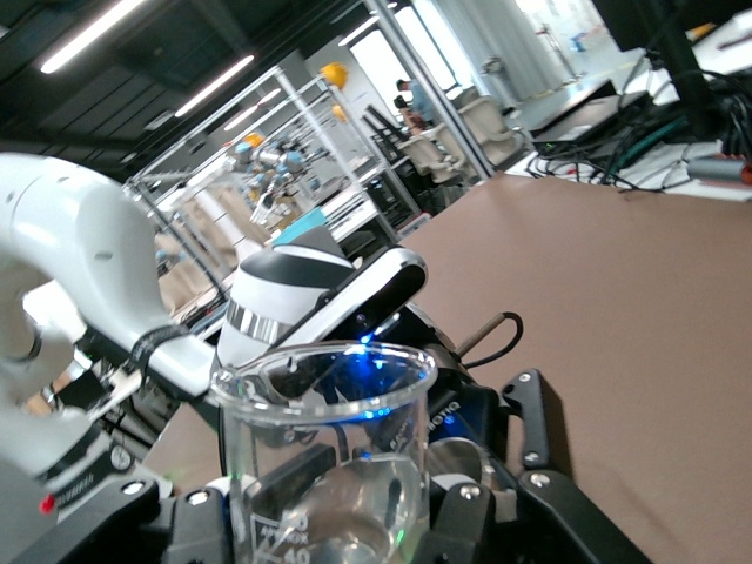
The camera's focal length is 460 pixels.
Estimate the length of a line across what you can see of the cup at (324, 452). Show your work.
Real size: about 4.5 cm
Endpoints: (225, 452), (424, 452)
Size in the image = 424 - 225 = 199 px
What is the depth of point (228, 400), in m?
0.098
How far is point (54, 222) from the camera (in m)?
0.355
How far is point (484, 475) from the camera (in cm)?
16.0
